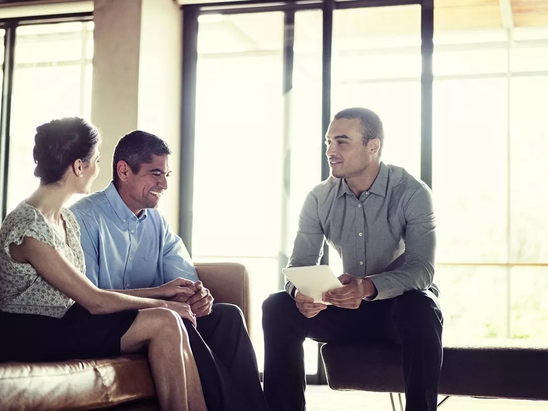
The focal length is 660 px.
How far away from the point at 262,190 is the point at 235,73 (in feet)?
2.53

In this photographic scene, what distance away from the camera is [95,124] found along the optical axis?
12.5 feet

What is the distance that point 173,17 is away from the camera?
4.12m

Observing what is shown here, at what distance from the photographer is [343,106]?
398 centimetres

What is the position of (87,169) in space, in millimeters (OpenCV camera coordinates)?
(-596, -114, 2103)

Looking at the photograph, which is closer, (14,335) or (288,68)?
(14,335)

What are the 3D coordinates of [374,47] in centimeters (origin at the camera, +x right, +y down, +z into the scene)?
(62, -98, 411)

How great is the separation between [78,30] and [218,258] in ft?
5.77

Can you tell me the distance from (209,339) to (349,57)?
7.53 ft

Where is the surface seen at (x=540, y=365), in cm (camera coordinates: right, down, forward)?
(89, 53, 222)

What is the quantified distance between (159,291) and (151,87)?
196 cm

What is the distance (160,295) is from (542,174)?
4554 mm

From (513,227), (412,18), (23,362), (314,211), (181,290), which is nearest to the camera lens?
(23,362)

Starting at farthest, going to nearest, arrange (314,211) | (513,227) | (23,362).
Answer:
(513,227), (314,211), (23,362)

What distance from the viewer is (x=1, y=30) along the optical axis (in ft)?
14.4

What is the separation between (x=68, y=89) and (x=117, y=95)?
69 centimetres

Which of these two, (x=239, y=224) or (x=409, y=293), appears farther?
(x=239, y=224)

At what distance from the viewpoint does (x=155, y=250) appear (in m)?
2.49

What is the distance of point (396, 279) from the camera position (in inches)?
89.9

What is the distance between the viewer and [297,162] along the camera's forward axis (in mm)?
4009

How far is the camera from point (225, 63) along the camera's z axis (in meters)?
4.22

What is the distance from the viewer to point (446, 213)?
18.5 feet
